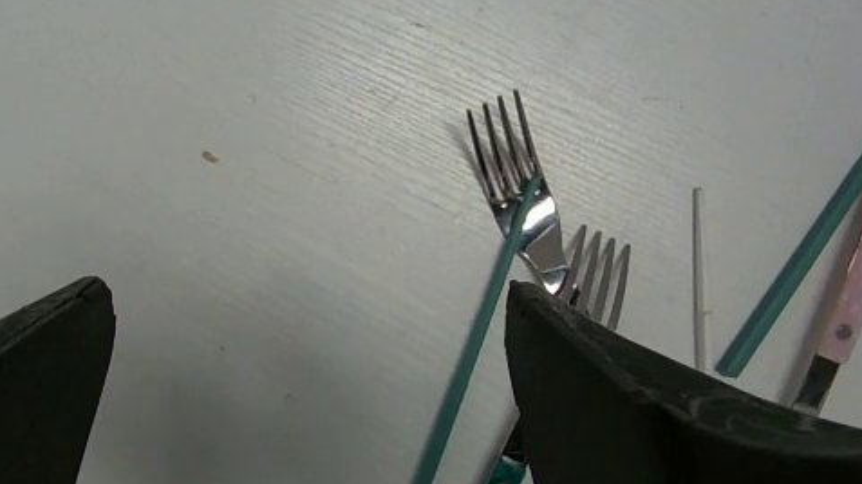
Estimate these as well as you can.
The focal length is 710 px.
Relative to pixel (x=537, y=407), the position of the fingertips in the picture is higher.
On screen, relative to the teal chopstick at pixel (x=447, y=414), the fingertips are higher.
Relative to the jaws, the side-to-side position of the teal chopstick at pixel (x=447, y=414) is 2 in to the right.
